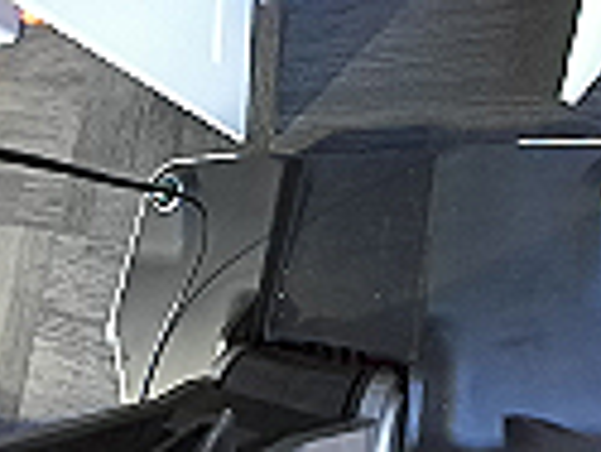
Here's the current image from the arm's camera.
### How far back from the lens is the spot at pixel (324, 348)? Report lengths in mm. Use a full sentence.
The spot at pixel (324, 348) has a depth from the camera of 475mm.

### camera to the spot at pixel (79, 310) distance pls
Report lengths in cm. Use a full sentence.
The camera sees the spot at pixel (79, 310) at a depth of 102.8cm.

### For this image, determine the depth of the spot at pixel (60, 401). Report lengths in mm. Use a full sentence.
The spot at pixel (60, 401) lies at roughly 1002mm from the camera.

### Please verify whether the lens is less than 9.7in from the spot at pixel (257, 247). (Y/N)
N.

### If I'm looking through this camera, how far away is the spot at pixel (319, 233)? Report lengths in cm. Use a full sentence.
The spot at pixel (319, 233) is at a depth of 53.7cm.

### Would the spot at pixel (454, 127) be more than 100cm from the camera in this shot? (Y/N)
N.

